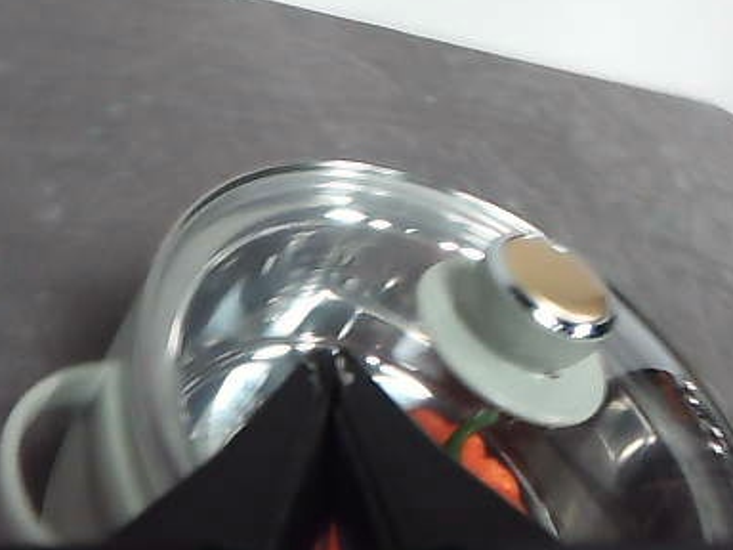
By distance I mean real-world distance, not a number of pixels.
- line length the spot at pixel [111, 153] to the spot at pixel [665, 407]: 14.1 in.
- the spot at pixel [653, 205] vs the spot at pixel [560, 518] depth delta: 18.5 in.
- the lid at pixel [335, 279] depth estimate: 15.1 in.
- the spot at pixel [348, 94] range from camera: 29.2 in.
